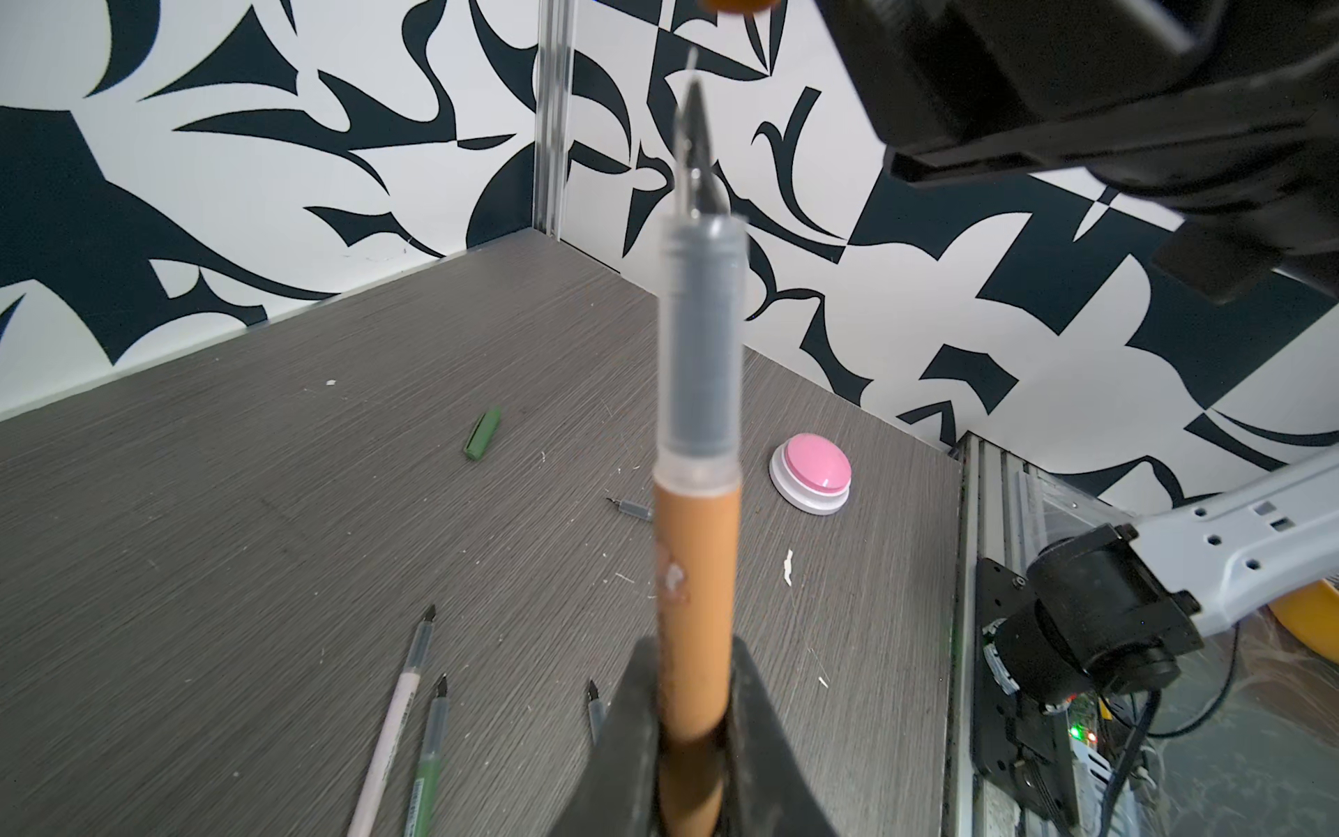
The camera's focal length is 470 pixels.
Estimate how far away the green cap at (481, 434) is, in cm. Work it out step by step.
Actual span ≈ 5.6 cm
Opposite edges: (469, 460), (495, 408)
Span in the image = √((495 - 469)² + (460 - 408)²) = 58 px
Depth = focal length · actual span / span in the image = 470 · 5.6 / 58 = 45.4 cm
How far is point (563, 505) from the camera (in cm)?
41.3
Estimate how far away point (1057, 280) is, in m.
0.52
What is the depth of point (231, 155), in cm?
42.6
